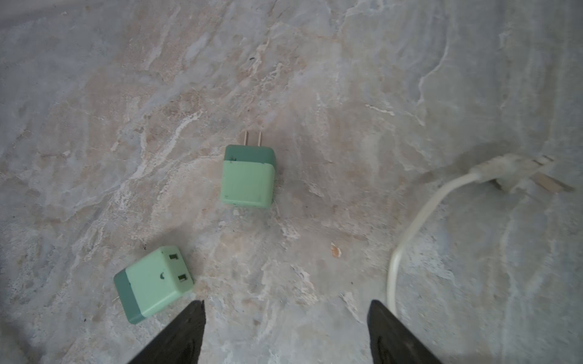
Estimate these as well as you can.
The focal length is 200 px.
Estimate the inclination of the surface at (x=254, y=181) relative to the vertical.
86 degrees

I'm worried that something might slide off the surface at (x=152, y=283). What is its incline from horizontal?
4 degrees

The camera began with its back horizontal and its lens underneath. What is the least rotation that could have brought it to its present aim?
13 degrees

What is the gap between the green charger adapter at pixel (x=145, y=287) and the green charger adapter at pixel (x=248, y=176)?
2 in

